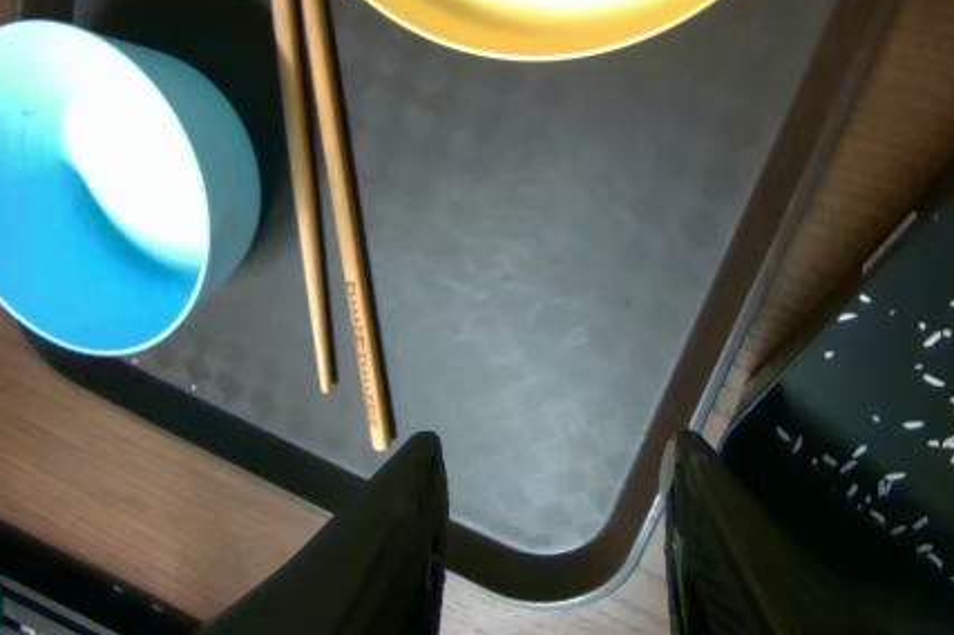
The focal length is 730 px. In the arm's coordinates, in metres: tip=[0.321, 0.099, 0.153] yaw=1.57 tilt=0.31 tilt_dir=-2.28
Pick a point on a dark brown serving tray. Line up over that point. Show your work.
Dark brown serving tray: at (586, 186)
Spot straight below the gripper: (660, 227)
Offset right in the picture: about -0.026 m
Offset up in the picture: about 0.013 m
Picture right, in the arm's axes = (cos(yaw), sin(yaw)) = (cos(1.57), sin(1.57)) = (0.001, 1.000)
Picture up, in the arm's axes = (-sin(yaw), cos(yaw)) = (-1.000, 0.001)
Move = offset right * picture right + offset up * picture up = -0.026 * (0.001, 1.000) + 0.013 * (-1.000, 0.001) = (-0.013, -0.026) m
Target = tip + move = (0.321, 0.099) + (-0.013, -0.026) = (0.308, 0.073) m
Distance to move = sqrt((-0.013)^2 + (-0.026)^2) = 0.029 m
Already lined up (within 0.02 m)? 0.029 >= 0.02, so no
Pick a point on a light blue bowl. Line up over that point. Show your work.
Light blue bowl: at (94, 162)
Spot straight below the gripper: (660, 227)
Offset right in the picture: about -0.236 m
Offset up in the picture: about 0.013 m
Picture right, in the arm's axes = (cos(yaw), sin(yaw)) = (cos(1.57), sin(1.57)) = (0.001, 1.000)
Picture up, in the arm's axes = (-sin(yaw), cos(yaw)) = (-1.000, 0.001)
Move = offset right * picture right + offset up * picture up = -0.236 * (0.001, 1.000) + 0.013 * (-1.000, 0.001) = (-0.013, -0.236) m
Target = tip + move = (0.321, 0.099) + (-0.013, -0.236) = (0.308, -0.137) m
Distance to move = sqrt((-0.013)^2 + (-0.236)^2) = 0.236 m
Already lined up (within 0.02 m)? 0.236 >= 0.02, so no
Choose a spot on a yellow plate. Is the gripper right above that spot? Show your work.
Yellow plate: at (512, 21)
Spot straight below the gripper: (660, 227)
Offset right in the picture: about -0.048 m
Offset up in the picture: about 0.067 m
Picture right, in the arm's axes = (cos(yaw), sin(yaw)) = (cos(1.57), sin(1.57)) = (0.001, 1.000)
Picture up, in the arm's axes = (-sin(yaw), cos(yaw)) = (-1.000, 0.001)
Move = offset right * picture right + offset up * picture up = -0.048 * (0.001, 1.000) + 0.067 * (-1.000, 0.001) = (-0.067, -0.048) m
Target = tip + move = (0.321, 0.099) + (-0.067, -0.048) = (0.254, 0.051) m
Distance to move = sqrt((-0.067)^2 + (-0.048)^2) = 0.082 m
Lined up (within 0.02 m)? 0.082 >= 0.02, so no
